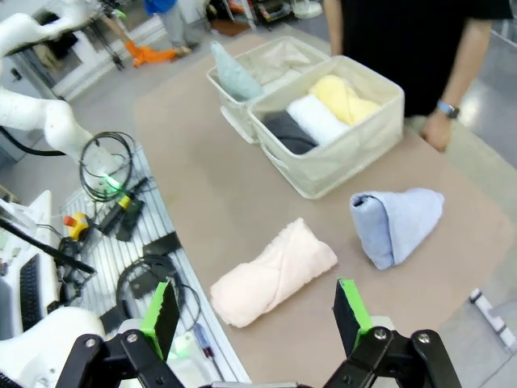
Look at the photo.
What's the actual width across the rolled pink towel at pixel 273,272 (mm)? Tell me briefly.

Somewhere near 88 millimetres.

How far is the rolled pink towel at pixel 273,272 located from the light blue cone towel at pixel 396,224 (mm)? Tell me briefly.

Estimated: 208 millimetres.

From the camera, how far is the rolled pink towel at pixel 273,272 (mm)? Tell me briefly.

Roughly 469 millimetres.

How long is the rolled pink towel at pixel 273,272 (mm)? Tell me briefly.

210 millimetres or so.

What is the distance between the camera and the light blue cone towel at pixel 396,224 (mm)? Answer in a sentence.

I'd estimate 397 millimetres.

